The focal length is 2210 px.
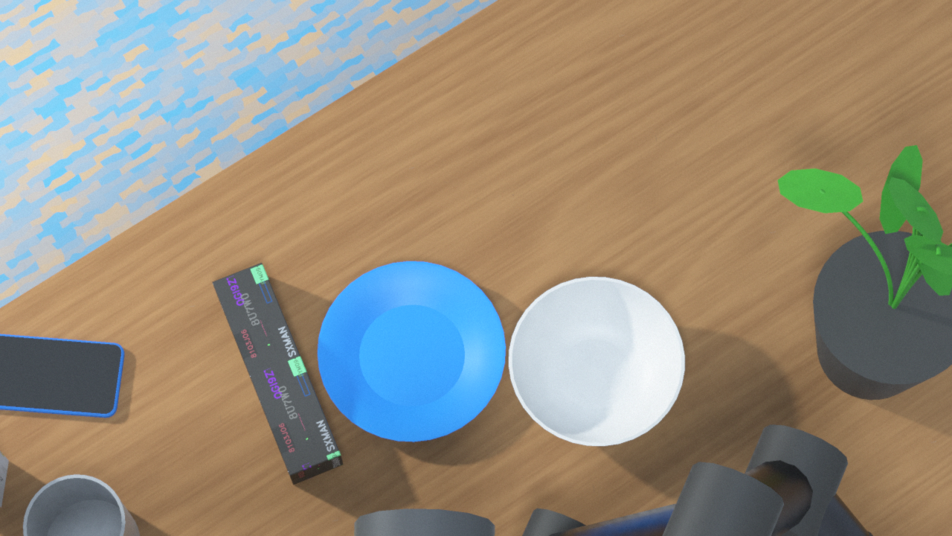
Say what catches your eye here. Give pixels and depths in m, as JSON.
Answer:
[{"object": "bowl", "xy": [596, 361], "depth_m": 2.082}]

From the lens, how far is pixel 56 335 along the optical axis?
2.097 metres

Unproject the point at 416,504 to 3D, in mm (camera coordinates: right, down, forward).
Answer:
(-55, 218, 2043)

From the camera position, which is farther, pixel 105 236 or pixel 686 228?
pixel 105 236

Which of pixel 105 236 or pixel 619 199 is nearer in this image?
pixel 619 199

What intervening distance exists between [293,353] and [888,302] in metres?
0.545

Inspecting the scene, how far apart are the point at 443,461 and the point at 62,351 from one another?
37.5cm

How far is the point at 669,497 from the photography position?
6.704ft

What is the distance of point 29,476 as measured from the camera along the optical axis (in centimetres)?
205.3

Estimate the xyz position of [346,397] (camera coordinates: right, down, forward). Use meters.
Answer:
(-0.120, 0.121, 2.060)

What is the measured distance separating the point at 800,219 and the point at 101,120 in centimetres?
129.4

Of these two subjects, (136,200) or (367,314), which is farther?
(136,200)

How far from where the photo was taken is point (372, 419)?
2.053 m

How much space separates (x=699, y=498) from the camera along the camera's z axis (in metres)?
1.535

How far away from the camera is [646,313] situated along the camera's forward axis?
2068 mm

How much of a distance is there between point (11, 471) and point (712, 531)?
799mm

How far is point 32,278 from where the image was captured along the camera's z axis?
3.027 metres

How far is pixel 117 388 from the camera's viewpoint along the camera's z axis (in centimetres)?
207.2
